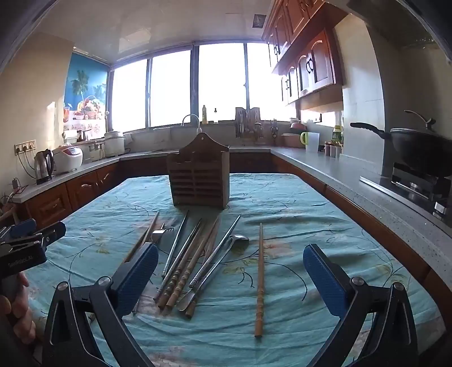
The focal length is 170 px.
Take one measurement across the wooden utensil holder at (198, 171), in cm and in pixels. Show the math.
Physical span ≈ 17.8 cm
Opposite edges: (198, 134), (198, 205)
Span in the image = 205 - 134 = 71 px
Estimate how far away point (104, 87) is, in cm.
168.3
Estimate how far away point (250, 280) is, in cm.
19.9
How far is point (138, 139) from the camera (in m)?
1.900
